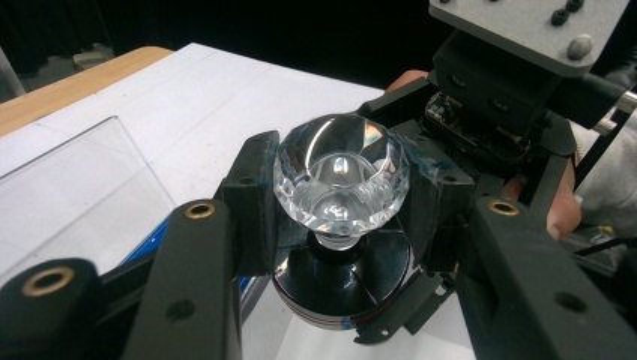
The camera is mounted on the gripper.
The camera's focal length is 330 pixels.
**is the camera less than 200 cm away from the surface at column 298, row 30
Return a boolean.**
true

**I want to know how far the surface at column 347, row 134 is from the surface at column 416, row 192. In centimeters, please.**
2.8

**Roughly how far is the surface at column 513, row 177 from the surface at column 108, row 158 in the actual scene? In centimeters, please.**
23.7

**Give me the depth of the surface at column 108, row 158. In centimeters, please.**
21.4

